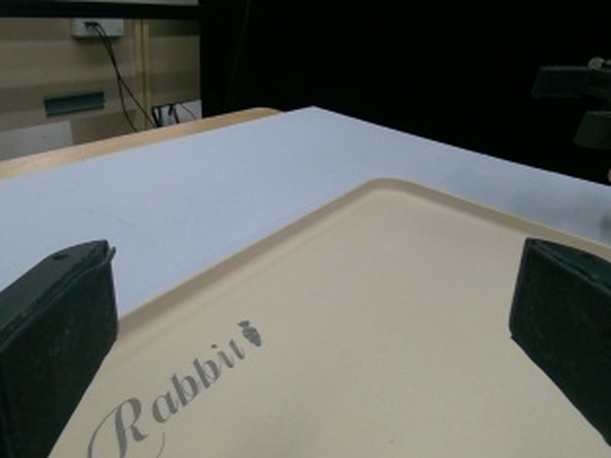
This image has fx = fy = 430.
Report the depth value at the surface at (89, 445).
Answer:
About 6.2 inches.
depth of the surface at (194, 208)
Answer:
About 13.5 inches.
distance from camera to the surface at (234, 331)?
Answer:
About 8.8 inches.
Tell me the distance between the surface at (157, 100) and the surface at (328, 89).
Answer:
About 31.1 inches.
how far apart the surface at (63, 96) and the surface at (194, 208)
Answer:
About 50.0 inches.
